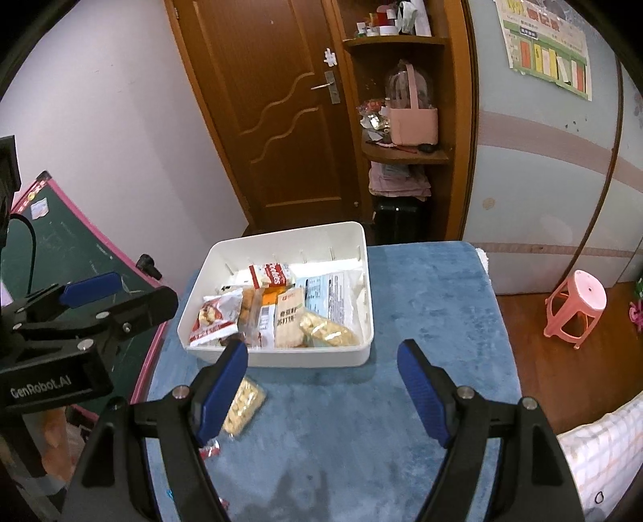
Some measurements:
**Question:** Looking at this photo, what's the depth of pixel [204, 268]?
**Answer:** Around 444 mm.

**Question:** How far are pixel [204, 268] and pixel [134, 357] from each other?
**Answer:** Around 437 mm.

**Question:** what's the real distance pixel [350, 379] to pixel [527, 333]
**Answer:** Around 1126 mm.

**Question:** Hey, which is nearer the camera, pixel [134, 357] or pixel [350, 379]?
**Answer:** Pixel [350, 379].

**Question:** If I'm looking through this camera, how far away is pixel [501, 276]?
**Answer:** Around 950 mm.

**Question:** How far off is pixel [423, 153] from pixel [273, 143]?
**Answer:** Around 931 mm.

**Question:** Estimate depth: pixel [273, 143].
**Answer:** Around 1285 mm.

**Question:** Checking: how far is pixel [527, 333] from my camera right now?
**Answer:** Around 880 mm.

